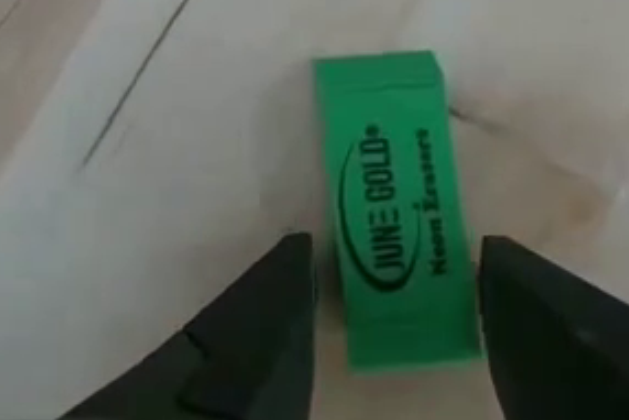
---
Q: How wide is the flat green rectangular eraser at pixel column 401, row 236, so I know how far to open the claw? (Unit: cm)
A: 1.9
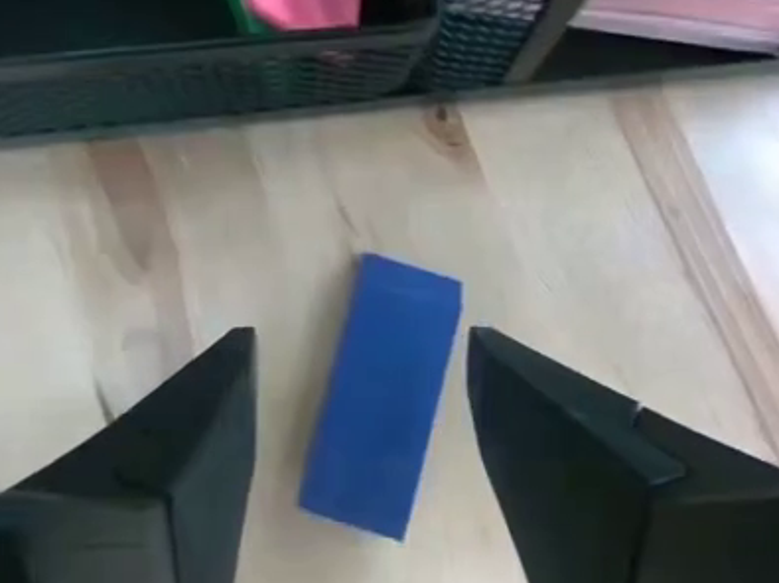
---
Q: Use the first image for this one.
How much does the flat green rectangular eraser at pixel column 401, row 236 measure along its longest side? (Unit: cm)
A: 4.6
